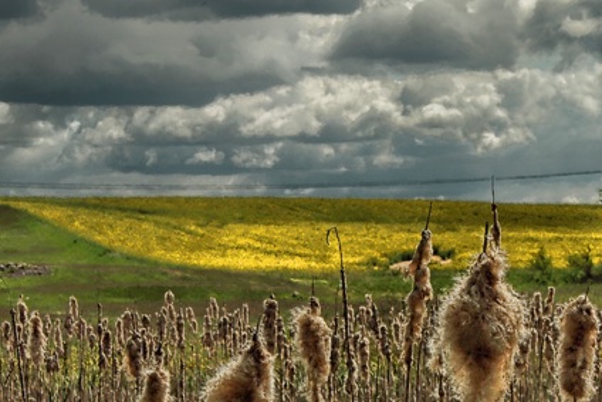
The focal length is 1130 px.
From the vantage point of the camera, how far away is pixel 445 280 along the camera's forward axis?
1650 inches

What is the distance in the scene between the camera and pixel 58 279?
35.4m

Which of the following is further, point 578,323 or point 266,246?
point 266,246

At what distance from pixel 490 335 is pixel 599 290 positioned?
33.8 meters

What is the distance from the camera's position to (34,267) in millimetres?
38515

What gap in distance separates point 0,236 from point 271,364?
4920 cm

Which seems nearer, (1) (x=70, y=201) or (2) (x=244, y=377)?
(2) (x=244, y=377)

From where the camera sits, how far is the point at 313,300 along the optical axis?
3962 mm

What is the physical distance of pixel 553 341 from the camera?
7.15 meters

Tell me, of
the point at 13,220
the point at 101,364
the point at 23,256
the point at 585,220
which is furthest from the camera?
the point at 585,220

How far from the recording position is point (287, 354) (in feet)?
25.8

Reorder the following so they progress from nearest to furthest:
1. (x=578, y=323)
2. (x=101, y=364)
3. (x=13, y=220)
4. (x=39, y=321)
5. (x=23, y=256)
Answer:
(x=578, y=323)
(x=101, y=364)
(x=39, y=321)
(x=23, y=256)
(x=13, y=220)

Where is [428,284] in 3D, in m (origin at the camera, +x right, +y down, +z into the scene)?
(0.46, 0.30, 4.05)

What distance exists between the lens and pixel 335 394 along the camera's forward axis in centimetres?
565

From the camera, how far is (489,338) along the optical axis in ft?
6.14

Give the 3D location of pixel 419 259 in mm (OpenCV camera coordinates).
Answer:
(429, 211, 4062)

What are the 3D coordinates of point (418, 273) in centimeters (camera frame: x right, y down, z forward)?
(42, 26, 407)

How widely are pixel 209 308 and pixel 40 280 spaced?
21710 mm

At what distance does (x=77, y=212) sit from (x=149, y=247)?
1041 cm

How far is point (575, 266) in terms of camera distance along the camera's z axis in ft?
162

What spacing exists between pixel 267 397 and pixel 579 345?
105cm

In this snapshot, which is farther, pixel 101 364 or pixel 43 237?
pixel 43 237

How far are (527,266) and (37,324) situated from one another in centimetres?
4395
